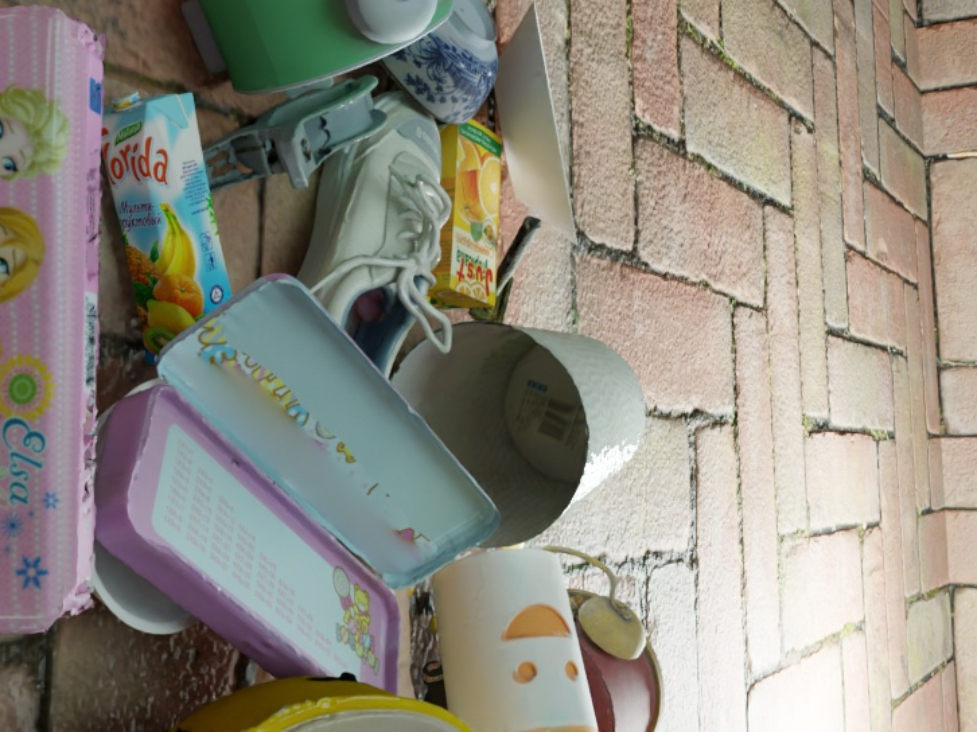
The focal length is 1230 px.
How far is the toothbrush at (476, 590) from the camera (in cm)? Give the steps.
Edges: (430, 594), (535, 594)
Physical size across the line of sight ≈ 7.0 cm
Size in pixels = 535 - 430 = 105 px
Depth = focal length × physical size / size in pixels = 1230 × 7.0 / 105 = 82.0 cm
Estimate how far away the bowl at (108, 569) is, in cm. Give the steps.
Edges: (136, 386), (171, 635)
Physical size across the line of sight ≈ 11.2 cm
Size in pixels = √((171 - 136)² + (635 - 386)²) = 251 px
Depth = focal length × physical size / size in pixels = 1230 × 11.2 / 251 = 54.9 cm
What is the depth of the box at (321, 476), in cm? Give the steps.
Edges: (158, 356), (452, 562)
Physical size across the line of sight ≈ 16.3 cm
Size in pixels = √((452 - 158)² + (562 - 356)²) = 359 px
Depth = focal length × physical size / size in pixels = 1230 × 16.3 / 359 = 55.8 cm
